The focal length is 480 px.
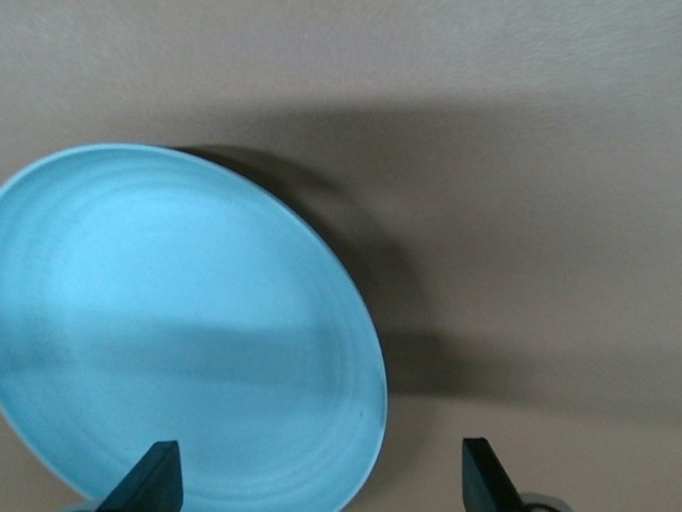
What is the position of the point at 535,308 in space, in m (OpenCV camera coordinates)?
(0.079, 0.021, 0.190)

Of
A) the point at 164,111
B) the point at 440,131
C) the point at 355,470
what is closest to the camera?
the point at 440,131

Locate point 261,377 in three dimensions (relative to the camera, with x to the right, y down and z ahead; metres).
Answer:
(-0.038, 0.059, 0.229)

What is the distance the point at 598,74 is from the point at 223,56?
0.444 feet

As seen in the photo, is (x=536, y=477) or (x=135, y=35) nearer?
(x=135, y=35)

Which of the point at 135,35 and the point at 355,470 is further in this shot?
the point at 355,470

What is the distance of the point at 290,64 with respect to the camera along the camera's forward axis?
0.181 metres

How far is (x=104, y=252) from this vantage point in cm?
22.6

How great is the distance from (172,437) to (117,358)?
5.1 centimetres

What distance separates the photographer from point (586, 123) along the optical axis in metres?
0.164

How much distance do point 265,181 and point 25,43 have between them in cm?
11.5

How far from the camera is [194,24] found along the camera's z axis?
0.185 metres

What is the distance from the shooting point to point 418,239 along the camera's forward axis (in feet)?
0.631

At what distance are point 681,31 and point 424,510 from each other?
9.01 inches

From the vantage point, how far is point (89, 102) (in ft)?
0.674

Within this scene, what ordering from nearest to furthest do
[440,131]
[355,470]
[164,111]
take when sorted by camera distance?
[440,131] → [164,111] → [355,470]

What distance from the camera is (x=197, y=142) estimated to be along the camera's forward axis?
201 millimetres

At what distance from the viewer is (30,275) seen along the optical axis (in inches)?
9.32

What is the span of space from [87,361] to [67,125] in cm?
11.9

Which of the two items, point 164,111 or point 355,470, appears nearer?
point 164,111

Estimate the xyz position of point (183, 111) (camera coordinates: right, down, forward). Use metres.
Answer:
(-0.064, -0.058, 0.197)

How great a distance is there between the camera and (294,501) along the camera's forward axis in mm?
239

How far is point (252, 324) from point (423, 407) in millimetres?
87
